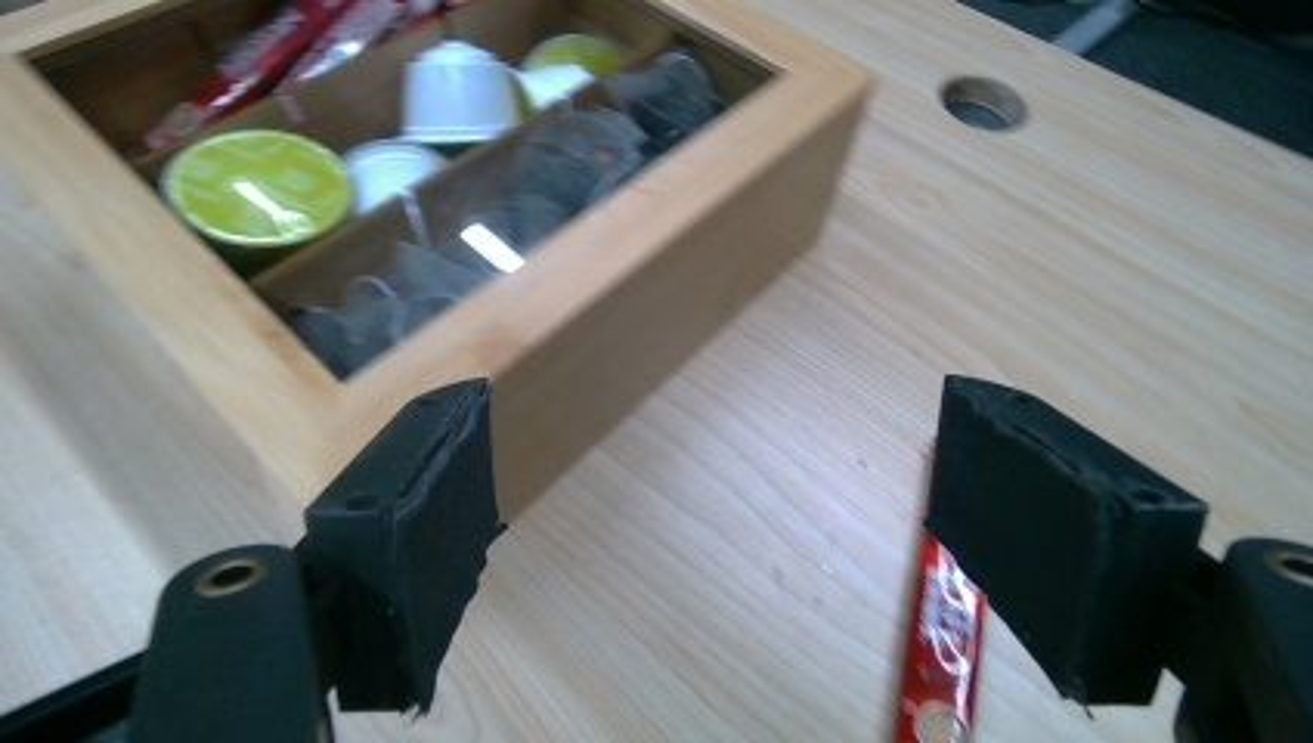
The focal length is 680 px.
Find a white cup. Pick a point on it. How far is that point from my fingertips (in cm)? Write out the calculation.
Where the fingertips would meet: pixel (708, 410), depth ≈ 11.2 cm
White cup: pixel (456, 94), depth ≈ 25.0 cm
Forward = object depth − fingertip depth = 25.0 − 11.2 = 13.8 cm
Right of the fingertips ≈ -8.3 cm
Down from the fingertips ≈ -11.0 cm
Distance = √(forward² + right² + down²) = √(13.8² + (-8.3)² + (-11.0)²) = 19.5 cm
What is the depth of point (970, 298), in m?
0.298
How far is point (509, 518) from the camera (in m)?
0.231
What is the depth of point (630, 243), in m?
0.192
